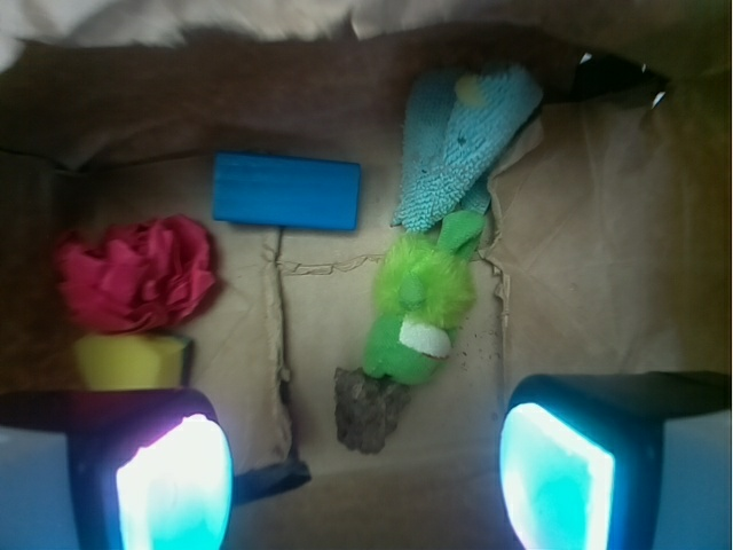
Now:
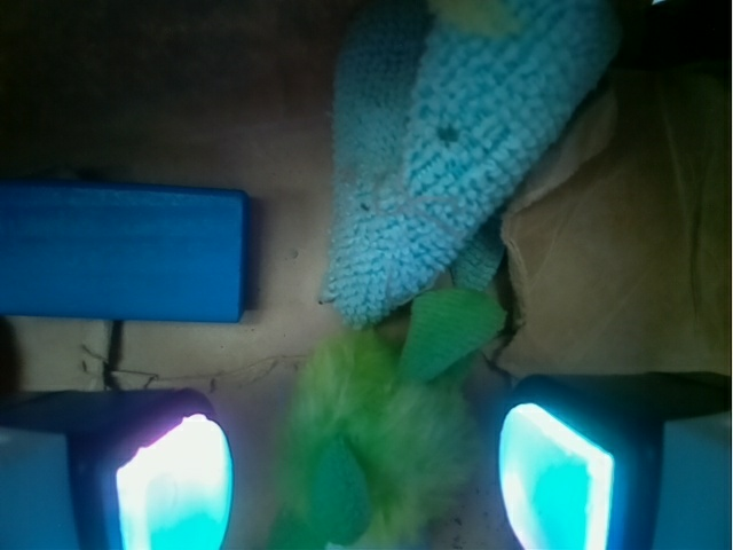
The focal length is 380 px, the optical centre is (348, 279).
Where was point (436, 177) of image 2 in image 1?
[457, 157]
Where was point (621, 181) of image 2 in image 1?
[555, 163]
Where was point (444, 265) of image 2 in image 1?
[459, 198]
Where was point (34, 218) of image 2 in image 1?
[255, 173]
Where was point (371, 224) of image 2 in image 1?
[426, 178]
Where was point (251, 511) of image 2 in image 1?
[350, 339]
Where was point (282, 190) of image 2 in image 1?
[372, 165]
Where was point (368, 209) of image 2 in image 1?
[425, 172]
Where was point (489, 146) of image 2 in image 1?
[477, 145]
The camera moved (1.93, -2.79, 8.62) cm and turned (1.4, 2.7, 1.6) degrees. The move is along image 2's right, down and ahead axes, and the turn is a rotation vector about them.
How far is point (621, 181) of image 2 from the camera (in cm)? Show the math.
Match in image 1: (555, 163)
Lens distortion: too large to triangulate
Depth ≈ 8.7 cm
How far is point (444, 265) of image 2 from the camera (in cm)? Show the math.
Match in image 1: (459, 198)
Lens distortion: small
Without the rotation = (459, 198) rotated by (-1.4, -2.7, -1.6) degrees = (437, 206)
Disparity in y = 206 - 265 = -59 px
Pixels from centre = 206 - 279 = -73 px
Depth = (focal length * move down - pixels from centre * move ahead) / disparity = (380 * (-2.79) - (-73) * 8.62) / (-59) = (-1060.2 - (-629.26)) / (-59) = -430.94 / (-59) = 7.3 cm
